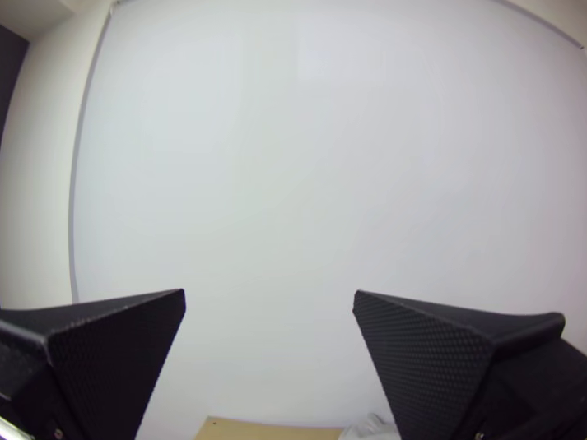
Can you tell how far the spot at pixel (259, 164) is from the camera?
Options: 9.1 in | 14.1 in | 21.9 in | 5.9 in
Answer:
21.9 in
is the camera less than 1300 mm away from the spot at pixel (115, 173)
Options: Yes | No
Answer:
Yes
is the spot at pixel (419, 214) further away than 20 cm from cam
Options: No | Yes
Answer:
Yes
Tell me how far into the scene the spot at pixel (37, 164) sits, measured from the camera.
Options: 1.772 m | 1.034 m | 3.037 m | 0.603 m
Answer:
0.603 m
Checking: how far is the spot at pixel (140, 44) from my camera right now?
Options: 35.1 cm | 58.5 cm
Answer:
58.5 cm
